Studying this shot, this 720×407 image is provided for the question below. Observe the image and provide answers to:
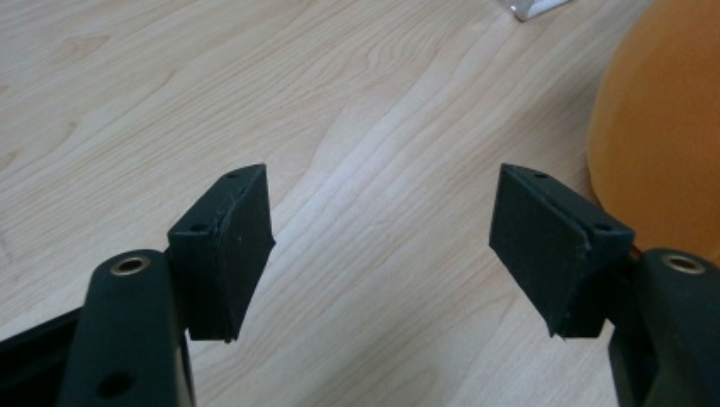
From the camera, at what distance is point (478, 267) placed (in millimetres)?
169

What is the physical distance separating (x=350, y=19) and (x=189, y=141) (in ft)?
0.453

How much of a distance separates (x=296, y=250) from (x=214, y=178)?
0.061 meters

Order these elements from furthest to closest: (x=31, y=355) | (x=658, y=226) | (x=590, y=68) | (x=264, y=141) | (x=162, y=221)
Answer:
(x=590, y=68)
(x=264, y=141)
(x=162, y=221)
(x=658, y=226)
(x=31, y=355)

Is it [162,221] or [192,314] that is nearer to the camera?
[192,314]

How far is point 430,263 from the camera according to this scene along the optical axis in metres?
0.170

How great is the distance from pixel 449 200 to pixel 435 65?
9.8cm

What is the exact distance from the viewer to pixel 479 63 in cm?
23.3

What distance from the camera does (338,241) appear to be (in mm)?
176

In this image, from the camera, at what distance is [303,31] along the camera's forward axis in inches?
9.83

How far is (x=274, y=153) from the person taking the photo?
201 mm

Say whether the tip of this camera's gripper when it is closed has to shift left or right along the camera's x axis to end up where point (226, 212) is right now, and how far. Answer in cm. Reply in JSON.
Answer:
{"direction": "left", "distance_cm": 3.1}

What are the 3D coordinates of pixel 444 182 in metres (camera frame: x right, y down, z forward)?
(0.043, -0.011, 0.191)

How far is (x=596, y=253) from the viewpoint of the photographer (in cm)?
5.3

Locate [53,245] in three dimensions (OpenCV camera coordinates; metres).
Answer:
(-0.148, 0.020, 0.176)

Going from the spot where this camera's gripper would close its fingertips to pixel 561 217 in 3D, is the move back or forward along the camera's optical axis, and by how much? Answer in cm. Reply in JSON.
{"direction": "back", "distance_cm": 4.8}

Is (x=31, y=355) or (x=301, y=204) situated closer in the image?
(x=31, y=355)

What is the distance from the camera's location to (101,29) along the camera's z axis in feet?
0.829

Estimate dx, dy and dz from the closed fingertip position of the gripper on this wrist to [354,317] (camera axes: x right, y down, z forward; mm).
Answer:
(-7, 54, 51)

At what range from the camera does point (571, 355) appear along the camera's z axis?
15.1 cm

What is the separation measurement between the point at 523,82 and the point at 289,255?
0.174 metres

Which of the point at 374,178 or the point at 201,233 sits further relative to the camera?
the point at 374,178

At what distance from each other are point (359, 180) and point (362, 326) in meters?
0.073

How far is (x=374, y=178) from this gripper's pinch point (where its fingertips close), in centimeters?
8.5

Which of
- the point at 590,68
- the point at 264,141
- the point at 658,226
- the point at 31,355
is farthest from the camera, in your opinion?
the point at 590,68

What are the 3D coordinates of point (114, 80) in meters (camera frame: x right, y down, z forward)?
(-0.154, -0.077, 0.229)

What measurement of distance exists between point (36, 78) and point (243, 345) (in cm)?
22.1
